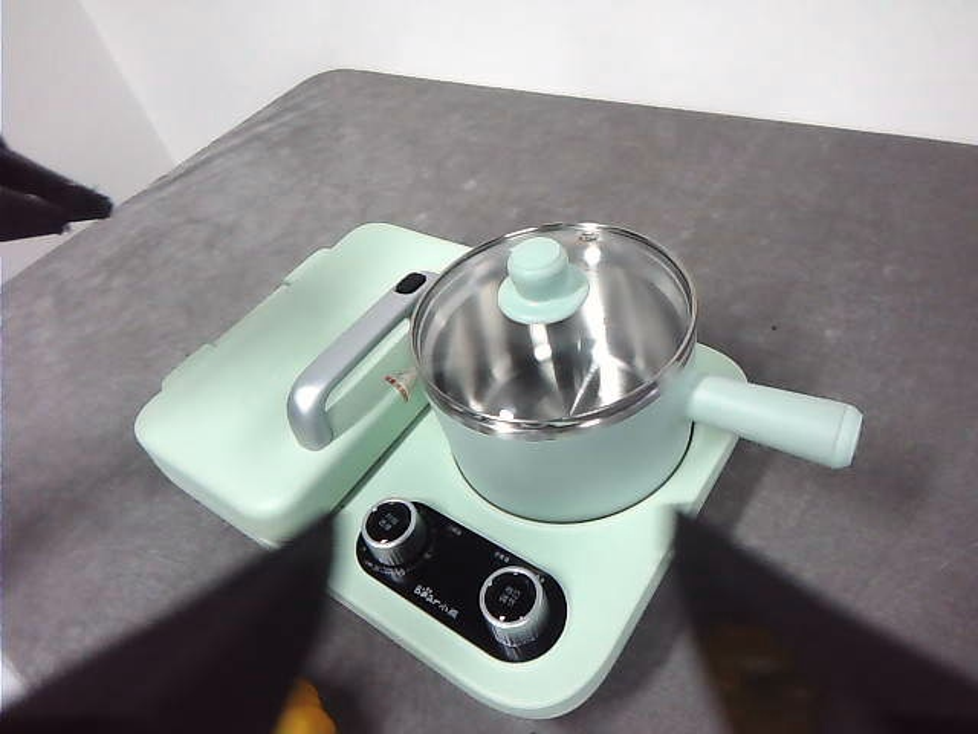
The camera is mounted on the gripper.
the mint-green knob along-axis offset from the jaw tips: 0.238 m
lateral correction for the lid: right
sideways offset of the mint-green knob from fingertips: right by 0.022 m
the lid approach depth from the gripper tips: 0.235 m
